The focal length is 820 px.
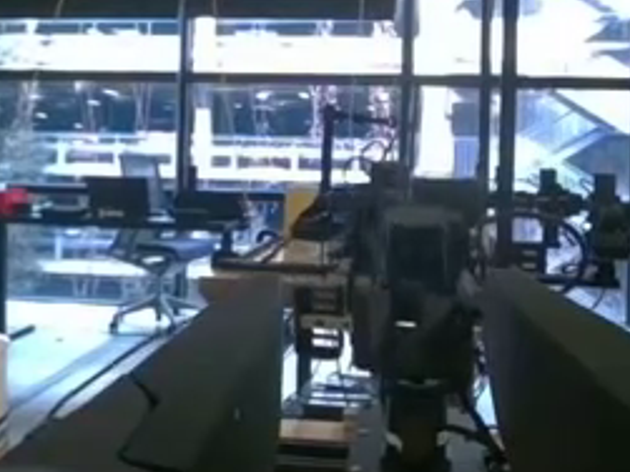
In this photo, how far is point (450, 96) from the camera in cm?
459.4

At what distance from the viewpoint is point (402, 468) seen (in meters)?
0.764

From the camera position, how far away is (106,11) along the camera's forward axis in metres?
4.778

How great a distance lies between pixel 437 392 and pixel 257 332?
27.32 inches

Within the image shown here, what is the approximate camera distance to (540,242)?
2.466 metres

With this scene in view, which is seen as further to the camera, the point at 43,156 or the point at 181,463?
the point at 43,156

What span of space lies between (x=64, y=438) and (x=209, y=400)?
0.040 ft

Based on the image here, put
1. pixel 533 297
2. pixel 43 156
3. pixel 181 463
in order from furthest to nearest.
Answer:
1. pixel 43 156
2. pixel 533 297
3. pixel 181 463

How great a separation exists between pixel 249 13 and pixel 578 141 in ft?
6.658

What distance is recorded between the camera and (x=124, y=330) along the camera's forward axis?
4490mm

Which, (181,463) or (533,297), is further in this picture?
(533,297)

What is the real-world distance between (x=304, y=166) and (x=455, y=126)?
89.0 cm

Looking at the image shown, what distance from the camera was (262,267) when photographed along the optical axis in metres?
2.206

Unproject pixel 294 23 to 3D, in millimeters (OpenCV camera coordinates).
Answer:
(-115, -1242, 4672)

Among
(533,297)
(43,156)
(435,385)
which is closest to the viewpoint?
(533,297)

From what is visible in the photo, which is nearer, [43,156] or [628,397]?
[628,397]

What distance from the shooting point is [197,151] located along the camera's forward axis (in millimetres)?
4762

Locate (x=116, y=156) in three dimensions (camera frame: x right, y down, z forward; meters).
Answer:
(-1.174, -0.474, 4.814)

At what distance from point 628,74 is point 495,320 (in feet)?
15.698

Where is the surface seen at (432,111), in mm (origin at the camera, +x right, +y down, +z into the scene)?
(677, -715, 4613)

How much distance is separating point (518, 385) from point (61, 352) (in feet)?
14.000

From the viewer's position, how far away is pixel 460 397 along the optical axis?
0.766m

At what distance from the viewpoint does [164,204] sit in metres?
4.249
